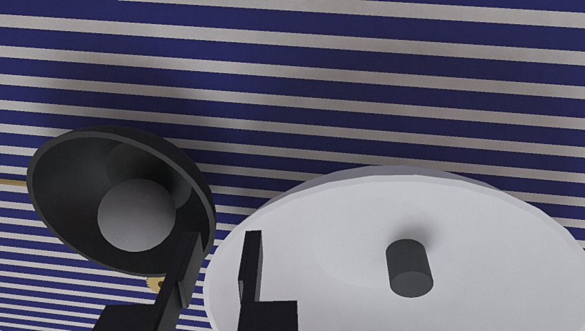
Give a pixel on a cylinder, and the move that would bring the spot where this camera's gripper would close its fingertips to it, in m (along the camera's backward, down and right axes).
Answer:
(408,268), offset (-0.078, 0.030, 0.088)

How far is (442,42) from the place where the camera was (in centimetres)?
16.1

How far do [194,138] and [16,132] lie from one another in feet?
0.350

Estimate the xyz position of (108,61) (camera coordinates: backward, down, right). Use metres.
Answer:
(-0.183, -0.052, -0.091)

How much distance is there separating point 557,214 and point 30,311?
0.408 m

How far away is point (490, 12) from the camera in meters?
0.153

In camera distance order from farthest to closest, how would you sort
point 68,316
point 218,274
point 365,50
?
point 68,316, point 218,274, point 365,50

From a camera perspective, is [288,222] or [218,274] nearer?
[218,274]

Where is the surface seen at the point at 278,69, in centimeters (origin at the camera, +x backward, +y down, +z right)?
(-17.6, -4.6, -0.7)

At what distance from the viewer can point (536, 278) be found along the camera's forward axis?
0.188 m

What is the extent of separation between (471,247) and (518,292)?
32mm

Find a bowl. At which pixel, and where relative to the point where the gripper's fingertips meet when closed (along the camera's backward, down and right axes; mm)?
(100, 166), offset (-88, -26, -88)

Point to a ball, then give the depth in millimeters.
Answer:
(136,215), 185 millimeters

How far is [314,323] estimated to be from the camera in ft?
0.822

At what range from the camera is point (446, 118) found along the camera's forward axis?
0.593 ft

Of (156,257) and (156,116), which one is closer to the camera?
(156,116)

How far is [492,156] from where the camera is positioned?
0.623ft

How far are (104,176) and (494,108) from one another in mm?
215

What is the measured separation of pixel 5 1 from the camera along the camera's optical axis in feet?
0.563

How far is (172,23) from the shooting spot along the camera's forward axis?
0.555 ft
